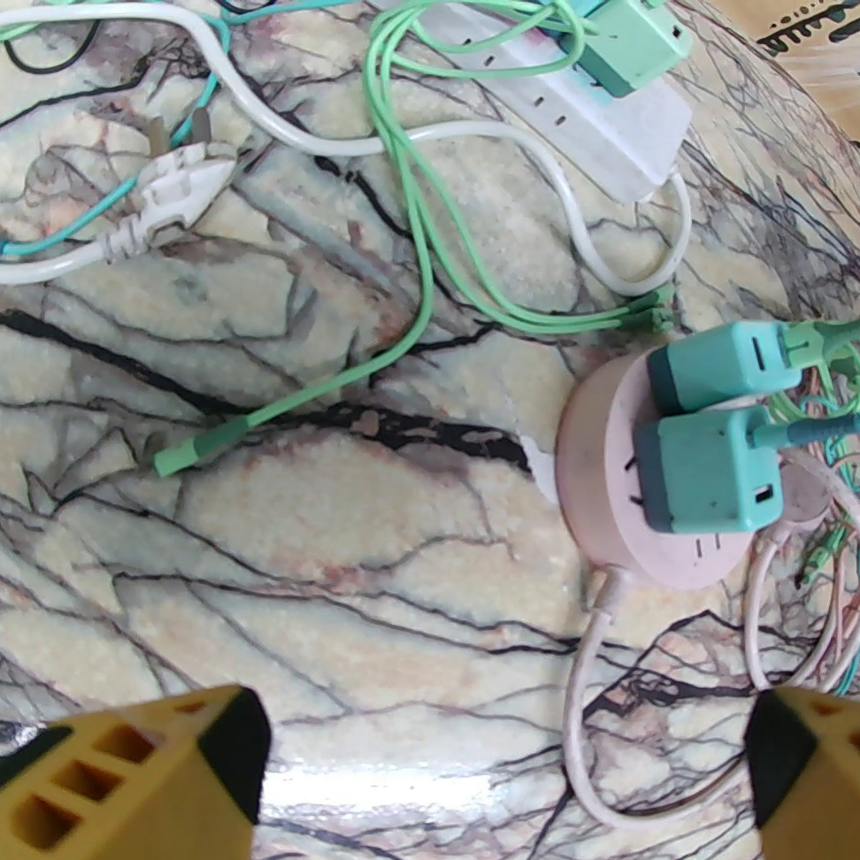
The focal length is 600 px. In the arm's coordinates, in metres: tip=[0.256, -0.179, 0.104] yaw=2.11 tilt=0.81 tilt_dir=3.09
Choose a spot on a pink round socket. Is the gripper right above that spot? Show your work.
Pink round socket: at (599, 486)
Going straight down, the gripper lands at: (324, 628)
Gap right in the picture ≈ 0.089 m
Gap up in the picture ≈ 0.048 m
Picture right, in the arm's axes = (cos(yaw), sin(yaw)) = (cos(2.11), sin(2.11)) = (-0.513, 0.858)
Picture up, in the arm's axes = (-sin(yaw), cos(yaw)) = (-0.858, -0.513)
Move = gap right * picture right + gap up * picture up = 0.089 * (-0.513, 0.858) + 0.048 * (-0.858, -0.513) = (-0.087, 0.052) m
Target = tip + move = (0.256, -0.179) + (-0.087, 0.052) = (0.169, -0.127) m
Distance to move = sqrt((-0.087)^2 + 0.052^2) = 0.101 m
Lined up (within 0.02 m)? 0.101 >= 0.02, so no
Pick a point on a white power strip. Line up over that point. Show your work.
White power strip: at (626, 142)
Going straight down, the gripper lands at: (324, 628)
Gap right in the picture ≈ 0.107 m
Gap up in the picture ≈ 0.197 m
Picture right, in the arm's axes = (cos(yaw), sin(yaw)) = (cos(2.11), sin(2.11)) = (-0.513, 0.858)
Picture up, in the arm's axes = (-sin(yaw), cos(yaw)) = (-0.858, -0.513)
Move = gap right * picture right + gap up * picture up = 0.107 * (-0.513, 0.858) + 0.197 * (-0.858, -0.513) = (-0.224, -0.009) m
Target = tip + move = (0.256, -0.179) + (-0.224, -0.009) = (0.032, -0.188) m
Distance to move = sqrt((-0.224)^2 + (-0.009)^2) = 0.224 m
Lined up to begin with (within 0.02 m)? 0.224 >= 0.02, so no
